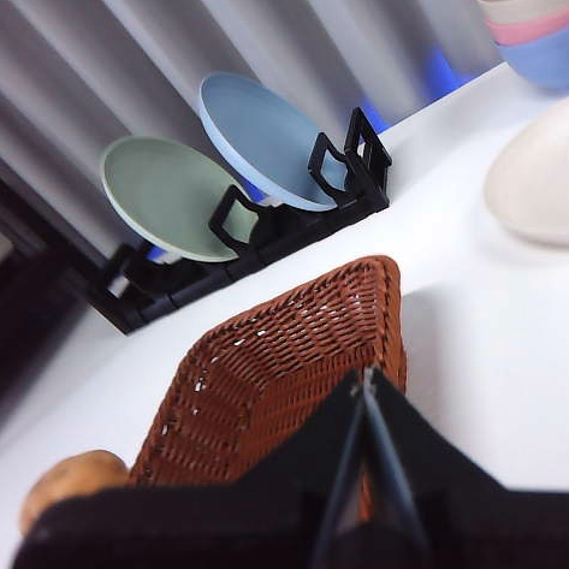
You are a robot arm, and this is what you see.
Is the basket at (285, 374) on the gripper's right or left side?
Answer: Left.
Along the viewing direction, how far away is the basket at (285, 374) (m)? Roughly is fine.
Answer: About 0.44 m.
